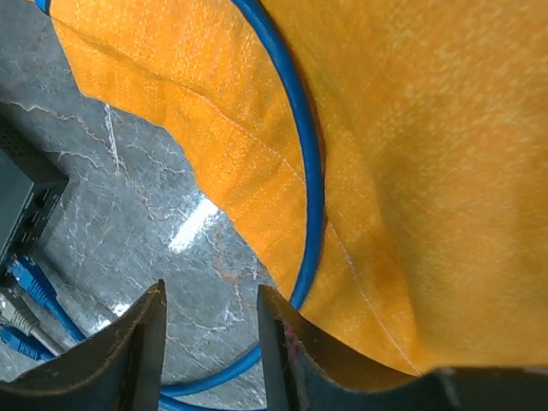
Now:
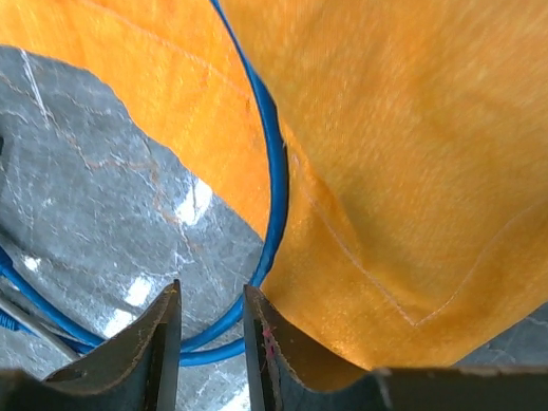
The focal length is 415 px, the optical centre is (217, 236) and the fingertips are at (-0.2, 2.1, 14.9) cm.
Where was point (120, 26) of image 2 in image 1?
[210, 112]
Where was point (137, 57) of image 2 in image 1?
[219, 139]
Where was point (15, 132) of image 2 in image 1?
[82, 174]
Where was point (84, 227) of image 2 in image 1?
[137, 272]
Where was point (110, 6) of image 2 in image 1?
[206, 97]
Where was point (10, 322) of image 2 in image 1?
[33, 352]
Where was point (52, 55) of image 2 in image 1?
[135, 113]
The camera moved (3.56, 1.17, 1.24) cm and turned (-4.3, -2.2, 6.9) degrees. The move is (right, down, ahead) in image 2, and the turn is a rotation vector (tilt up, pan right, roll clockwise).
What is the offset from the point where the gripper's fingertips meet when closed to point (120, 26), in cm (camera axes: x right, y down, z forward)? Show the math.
In image 1: (210, 112)
Lens distortion: small
With the camera's turn undone = (210, 112) rotated by (4.3, 2.2, -6.9) degrees = (209, 78)
Disparity in x = 209 - 120 = 89 px
Pixels from centre = 209 - 217 = -8 px
Depth = (focal length × move right - pixels from centre × move ahead) / disparity = (415 × 3.56 - (-8) × 1.24) / 89 = (1477.4 - (-9.92)) / 89 = 1487.32 / 89 = 16.7 cm
Right of the camera = (x - centre x) × depth / focal length = (120 - 217) × 16.7 / 415 = -3.9 cm
Down from the camera = (y - centre y) × depth / focal length = (26 - 236) × 16.7 / 415 = -8.5 cm
Offset = (right, down, depth) - fingertips = (-3.9, -8.5, 16.7) - (-0.2, 2.1, 14.9) = (-3.7, -10.6, 1.8) cm
If I closed now, would that point be between the fingertips? no
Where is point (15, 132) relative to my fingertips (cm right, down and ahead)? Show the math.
In image 1: (82, 174)
Lens distortion: small
With the camera's turn undone = (82, 174) rotated by (4.3, 2.2, -6.9) degrees = (89, 159)
Disparity in x = 89 - 15 = 74 px
Pixels from centre = 89 - 217 = -128 px
Depth = (focal length × move right - pixels from centre × move ahead) / disparity = (415 × 3.56 - (-128) × 1.24) / 74 = (1477.4 - (-158.72)) / 74 = 1636.12 / 74 = 22.1 cm
Right of the camera = (x - centre x) × depth / focal length = (15 - 217) × 22.1 / 415 = -10.8 cm
Down from the camera = (y - centre y) × depth / focal length = (132 - 236) × 22.1 / 415 = -5.5 cm
Offset = (right, down, depth) - fingertips = (-10.8, -5.5, 22.1) - (-0.2, 2.1, 14.9) = (-10.6, -7.6, 7.2) cm
If I closed now, would that point be between the fingertips? no
